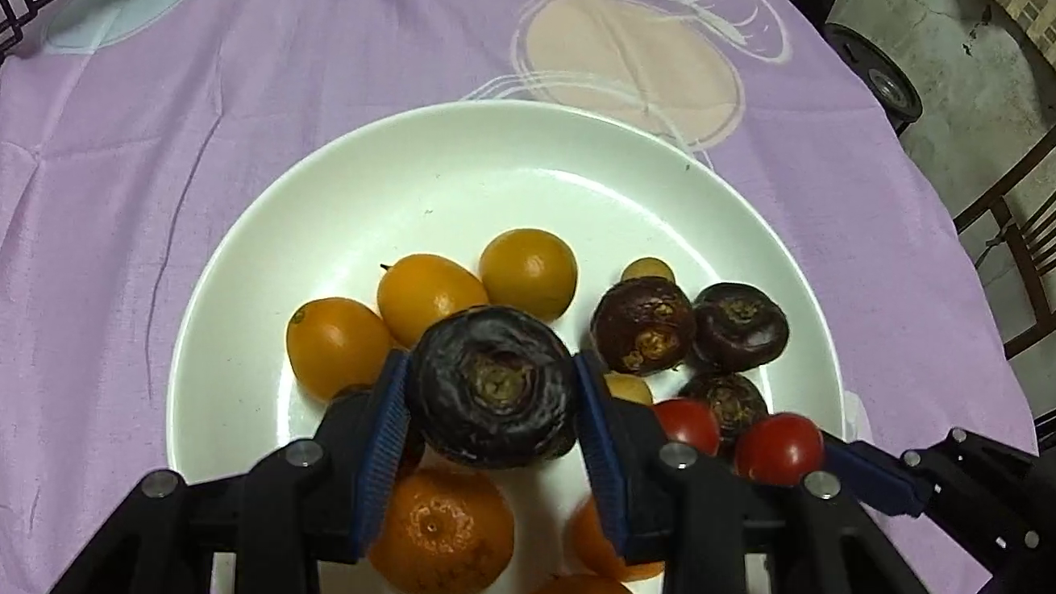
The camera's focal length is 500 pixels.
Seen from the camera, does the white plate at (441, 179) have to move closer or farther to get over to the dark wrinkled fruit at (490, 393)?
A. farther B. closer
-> B
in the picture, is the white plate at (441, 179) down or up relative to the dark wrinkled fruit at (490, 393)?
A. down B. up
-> B
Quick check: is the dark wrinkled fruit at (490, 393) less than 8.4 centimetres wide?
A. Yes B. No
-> A
